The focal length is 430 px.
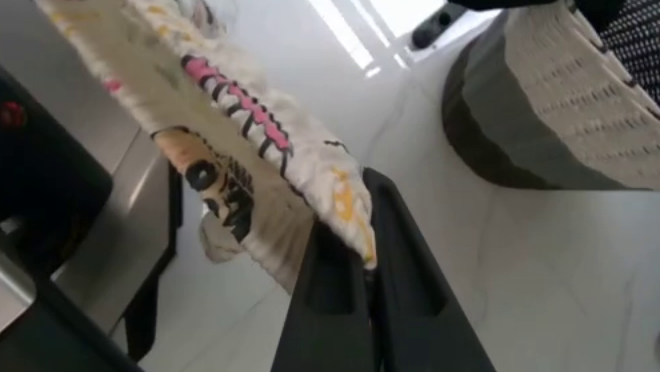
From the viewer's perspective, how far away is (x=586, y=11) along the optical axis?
1.368 feet

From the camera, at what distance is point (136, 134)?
1.636ft

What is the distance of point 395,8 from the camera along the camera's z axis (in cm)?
81.1

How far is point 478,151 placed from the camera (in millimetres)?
756

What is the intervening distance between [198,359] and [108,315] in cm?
29.0

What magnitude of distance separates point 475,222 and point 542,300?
236mm

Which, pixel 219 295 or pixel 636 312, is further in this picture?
pixel 636 312

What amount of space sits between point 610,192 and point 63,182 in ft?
3.336

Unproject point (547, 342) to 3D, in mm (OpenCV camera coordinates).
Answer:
(466, 334, 921)

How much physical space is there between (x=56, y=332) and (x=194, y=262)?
1.565 feet

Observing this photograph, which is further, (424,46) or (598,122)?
(424,46)

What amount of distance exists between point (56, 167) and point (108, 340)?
25.9 cm

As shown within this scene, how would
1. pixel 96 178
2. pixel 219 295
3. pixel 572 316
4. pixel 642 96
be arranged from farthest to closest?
pixel 572 316, pixel 219 295, pixel 96 178, pixel 642 96

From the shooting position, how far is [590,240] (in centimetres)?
93.0

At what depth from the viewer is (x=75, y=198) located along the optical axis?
48.5 centimetres

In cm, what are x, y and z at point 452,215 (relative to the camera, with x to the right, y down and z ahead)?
(24.3, 5.8, 86.0)

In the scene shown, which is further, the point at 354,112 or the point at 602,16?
the point at 354,112

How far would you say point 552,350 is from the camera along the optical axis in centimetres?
92.5

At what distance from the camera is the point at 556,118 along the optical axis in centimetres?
51.4

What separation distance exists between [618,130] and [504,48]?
17.0cm

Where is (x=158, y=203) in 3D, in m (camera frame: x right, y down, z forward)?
(-0.206, 0.020, 0.510)

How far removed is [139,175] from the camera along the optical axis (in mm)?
500

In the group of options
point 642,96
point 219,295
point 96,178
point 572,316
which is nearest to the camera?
point 642,96
